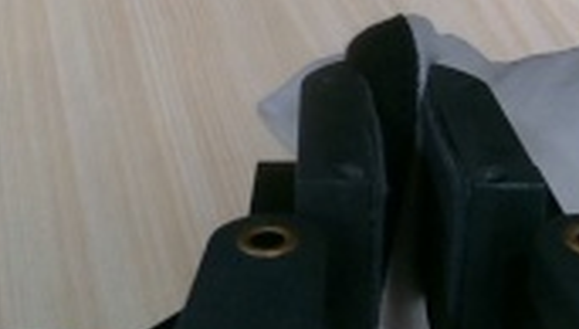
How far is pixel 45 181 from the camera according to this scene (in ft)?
0.757

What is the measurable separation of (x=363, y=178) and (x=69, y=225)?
0.531ft

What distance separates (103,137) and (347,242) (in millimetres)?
171

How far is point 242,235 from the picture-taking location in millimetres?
73

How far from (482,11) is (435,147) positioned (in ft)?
0.564

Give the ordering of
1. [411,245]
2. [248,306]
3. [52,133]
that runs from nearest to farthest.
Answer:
[248,306] < [411,245] < [52,133]

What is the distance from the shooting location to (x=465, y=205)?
76 millimetres

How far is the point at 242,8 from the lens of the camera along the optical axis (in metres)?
0.258

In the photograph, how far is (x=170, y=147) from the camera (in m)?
0.231

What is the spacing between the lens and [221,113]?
0.236m

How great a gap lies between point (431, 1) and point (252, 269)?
19.9cm

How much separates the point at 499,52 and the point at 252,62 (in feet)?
0.267

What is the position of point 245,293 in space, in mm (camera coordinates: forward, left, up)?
(66, 4, -11)

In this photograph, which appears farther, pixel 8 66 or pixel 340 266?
pixel 8 66

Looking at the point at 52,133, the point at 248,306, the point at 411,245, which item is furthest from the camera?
the point at 52,133

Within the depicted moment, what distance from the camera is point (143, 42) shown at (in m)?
0.255

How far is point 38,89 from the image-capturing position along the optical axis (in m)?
0.249

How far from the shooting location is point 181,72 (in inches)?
9.69

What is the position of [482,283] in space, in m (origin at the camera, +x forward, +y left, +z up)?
(0.079, -0.020, -0.012)

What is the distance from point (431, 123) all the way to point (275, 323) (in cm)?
3.8

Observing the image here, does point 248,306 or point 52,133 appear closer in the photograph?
point 248,306

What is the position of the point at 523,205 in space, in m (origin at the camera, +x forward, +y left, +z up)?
(0.075, -0.024, -0.004)
